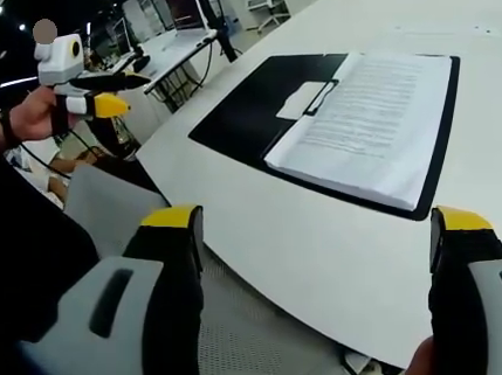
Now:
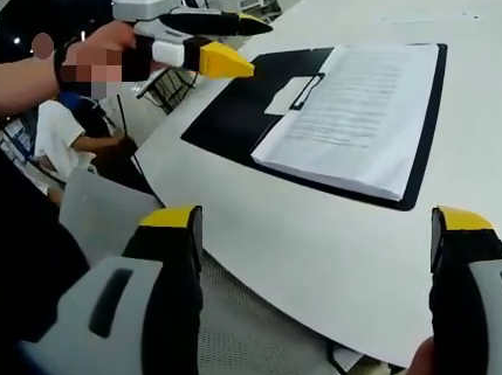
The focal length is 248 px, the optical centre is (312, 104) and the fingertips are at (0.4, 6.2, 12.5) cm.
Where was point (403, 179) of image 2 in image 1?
[417, 189]
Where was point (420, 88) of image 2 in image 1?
[434, 99]
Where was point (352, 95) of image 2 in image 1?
[367, 103]
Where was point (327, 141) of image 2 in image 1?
[341, 149]
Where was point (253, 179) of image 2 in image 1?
[264, 182]
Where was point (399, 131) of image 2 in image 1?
[414, 142]
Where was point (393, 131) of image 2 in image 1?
[407, 142]
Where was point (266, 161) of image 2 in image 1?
[279, 166]
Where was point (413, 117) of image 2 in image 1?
[427, 128]
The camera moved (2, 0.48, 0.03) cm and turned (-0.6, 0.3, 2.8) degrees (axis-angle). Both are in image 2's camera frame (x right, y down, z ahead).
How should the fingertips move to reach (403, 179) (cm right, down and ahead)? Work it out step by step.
In image 1: (417, 189)
Lens distortion: too large to triangulate
Depth by eye ≈ 23.6 cm
Right of the camera ≈ 9.3 cm
Down from the camera ≈ 7.7 cm
Offset = (right, down, depth) - fingertips = (9.3, 7.7, 23.6) - (0.4, 6.2, 12.5) = (8.9, 1.5, 11.1) cm
Would the fingertips close on that exact spot? no
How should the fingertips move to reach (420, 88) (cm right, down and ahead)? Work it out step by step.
In image 1: (434, 99)
Lens distortion: too large to triangulate
Depth by eye ≈ 33.2 cm
Right of the camera ≈ 15.5 cm
Down from the camera ≈ -2.4 cm
Offset = (right, down, depth) - fingertips = (15.5, -2.4, 33.2) - (0.4, 6.2, 12.5) = (15.1, -8.6, 20.7) cm
Would the fingertips close on that exact spot? no
